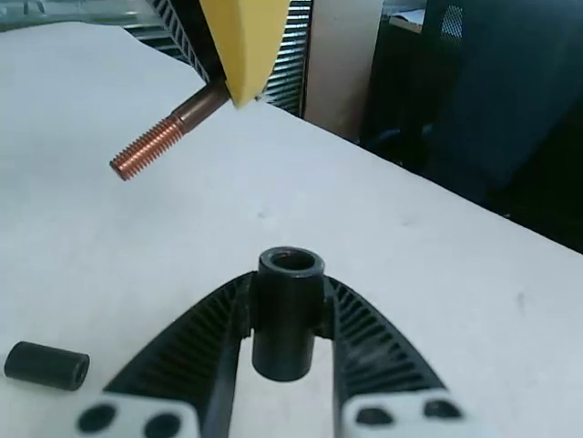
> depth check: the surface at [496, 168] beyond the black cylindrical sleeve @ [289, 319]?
yep
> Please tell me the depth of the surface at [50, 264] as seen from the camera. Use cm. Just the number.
25.9
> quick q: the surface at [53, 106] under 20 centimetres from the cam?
nope
